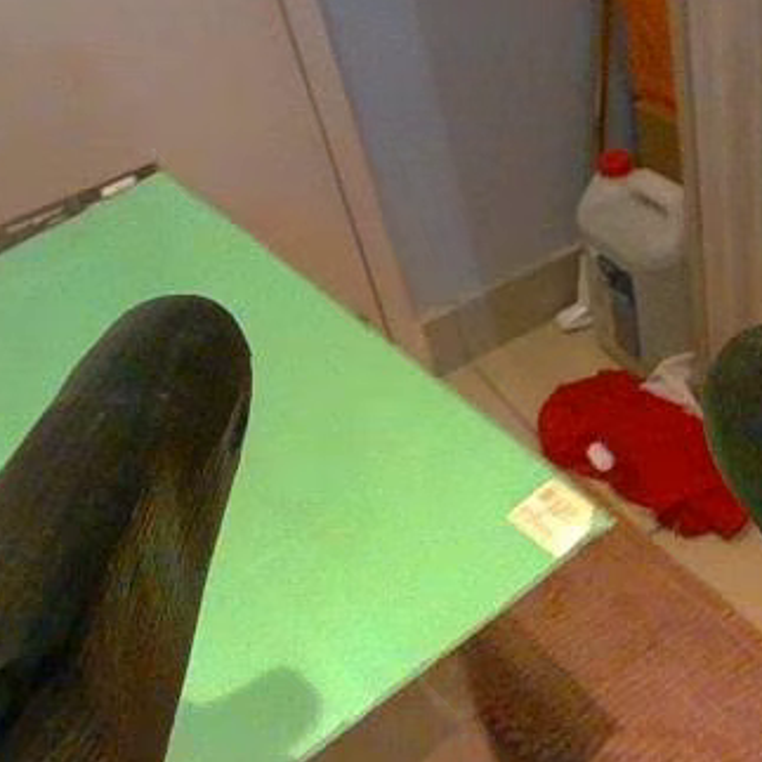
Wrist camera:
Locate the red cloth and estimate the distance from the camera (inches). It may not be in the frame, in which case answer n/a. Answer: (647,444), 42 inches
Find a small label and give the pixel. It may not be in the frame, in which case answer n/a. Answer: (555,515)
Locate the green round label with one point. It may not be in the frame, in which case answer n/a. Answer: n/a
Give the pixel coordinates of the jug. It may not be in the frame, in which case answer n/a. Answer: (633,258)
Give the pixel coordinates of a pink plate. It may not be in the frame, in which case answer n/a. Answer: n/a
